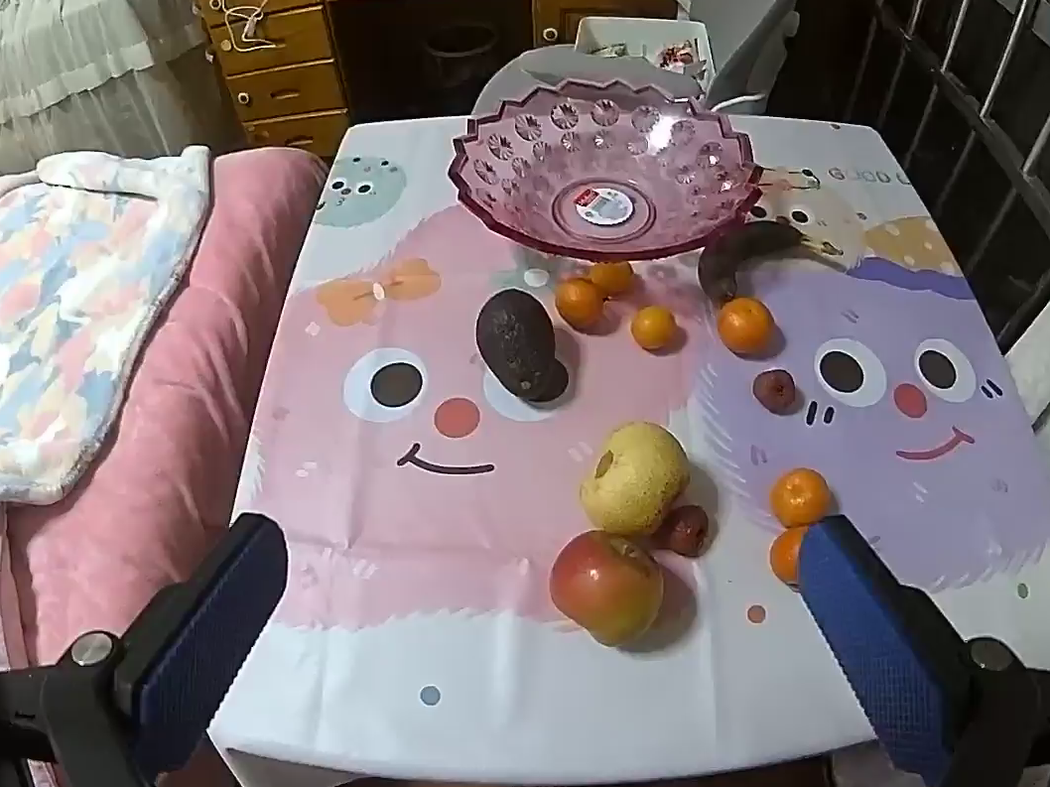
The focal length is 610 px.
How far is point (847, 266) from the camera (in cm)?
53.0
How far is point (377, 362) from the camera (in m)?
0.487
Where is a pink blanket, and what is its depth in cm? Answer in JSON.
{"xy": [93, 390], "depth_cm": 61.6}
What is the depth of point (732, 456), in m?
0.424
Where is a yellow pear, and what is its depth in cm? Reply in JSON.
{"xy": [634, 476], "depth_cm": 35.0}
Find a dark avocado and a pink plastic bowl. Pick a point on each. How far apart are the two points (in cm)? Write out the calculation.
Dark avocado: at (520, 345), depth ≈ 43.2 cm
Pink plastic bowl: at (604, 172), depth ≈ 60.9 cm
Gap across the image ≈ 19.7 cm
Depth gap = 60.9 − 43.2 = 17.7 cm
Straight-line distance = √(gap across the image² + depth gap²) = √(19.7² + 17.7²) = 26.5 cm
